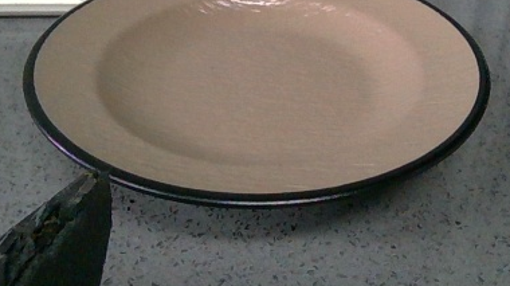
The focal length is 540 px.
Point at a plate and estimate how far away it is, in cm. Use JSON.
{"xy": [226, 86], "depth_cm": 30.5}
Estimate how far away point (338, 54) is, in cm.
32.3
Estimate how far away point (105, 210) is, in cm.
9.9
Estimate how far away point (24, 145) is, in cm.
27.7
